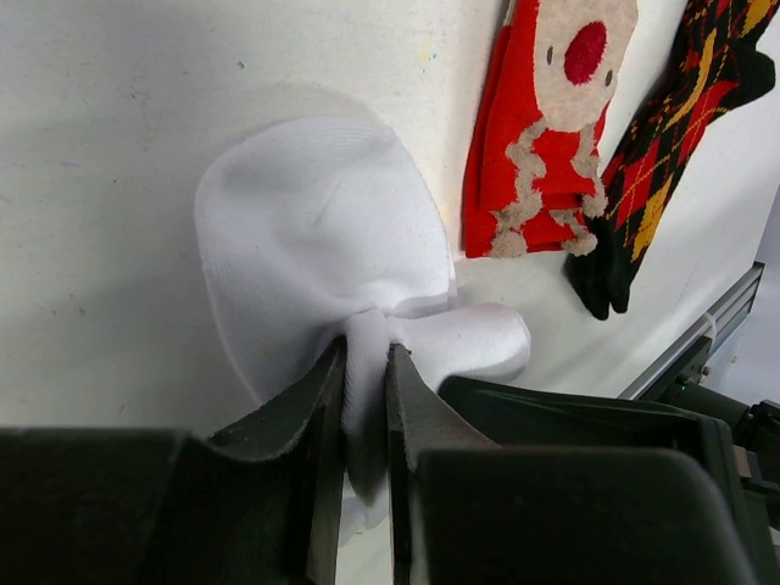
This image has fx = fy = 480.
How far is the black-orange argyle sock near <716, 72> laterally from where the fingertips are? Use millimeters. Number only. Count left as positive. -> -189
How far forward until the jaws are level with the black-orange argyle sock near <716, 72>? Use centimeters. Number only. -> 18.9
